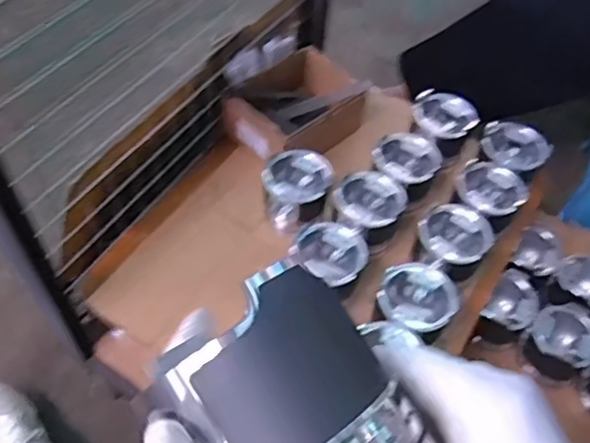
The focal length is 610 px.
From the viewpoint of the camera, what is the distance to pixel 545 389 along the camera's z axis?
0.925 m

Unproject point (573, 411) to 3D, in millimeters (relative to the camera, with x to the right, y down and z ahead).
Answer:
(411, 280, 904)

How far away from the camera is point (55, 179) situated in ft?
2.502

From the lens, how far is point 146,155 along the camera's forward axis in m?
0.904

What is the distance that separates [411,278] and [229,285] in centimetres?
29.0

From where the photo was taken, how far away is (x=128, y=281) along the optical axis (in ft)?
2.929

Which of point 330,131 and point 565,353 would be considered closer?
point 565,353

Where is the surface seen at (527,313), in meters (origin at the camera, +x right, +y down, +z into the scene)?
(0.359, 0.142, 0.946)

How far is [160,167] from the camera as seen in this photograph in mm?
946

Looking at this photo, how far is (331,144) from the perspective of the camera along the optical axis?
1046 mm

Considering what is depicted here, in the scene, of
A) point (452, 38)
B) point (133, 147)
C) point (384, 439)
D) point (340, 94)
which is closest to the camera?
point (384, 439)

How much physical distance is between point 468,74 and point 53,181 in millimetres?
864

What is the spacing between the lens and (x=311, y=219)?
2.968ft

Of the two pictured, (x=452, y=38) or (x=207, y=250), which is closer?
(x=207, y=250)

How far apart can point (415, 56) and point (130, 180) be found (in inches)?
27.66

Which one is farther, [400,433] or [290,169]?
[290,169]

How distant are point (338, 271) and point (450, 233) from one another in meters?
0.177

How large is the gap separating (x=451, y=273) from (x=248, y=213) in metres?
0.329

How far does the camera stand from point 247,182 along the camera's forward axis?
3.297 feet

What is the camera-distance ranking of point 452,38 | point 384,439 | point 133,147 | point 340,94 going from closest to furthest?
point 384,439 < point 133,147 < point 340,94 < point 452,38

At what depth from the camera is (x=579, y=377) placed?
36.07 inches

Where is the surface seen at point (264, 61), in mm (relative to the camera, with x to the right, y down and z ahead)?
(-50, -262, 1004)

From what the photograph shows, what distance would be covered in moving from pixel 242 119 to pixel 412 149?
0.277 metres
